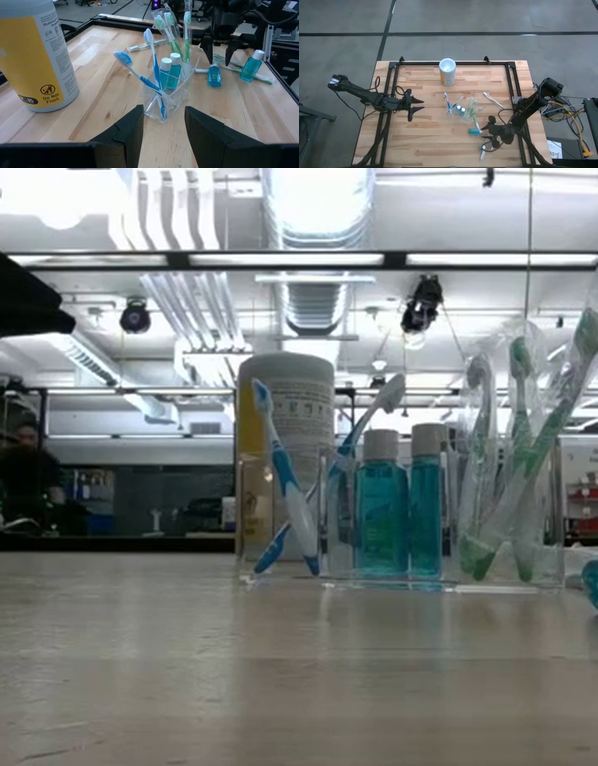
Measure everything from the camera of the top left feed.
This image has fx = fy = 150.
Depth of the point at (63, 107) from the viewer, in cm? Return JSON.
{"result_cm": 31.9}
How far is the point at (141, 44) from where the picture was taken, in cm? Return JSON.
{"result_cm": 56.8}
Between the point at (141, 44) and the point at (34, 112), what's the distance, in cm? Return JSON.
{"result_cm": 39.2}
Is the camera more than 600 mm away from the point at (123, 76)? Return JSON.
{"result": false}
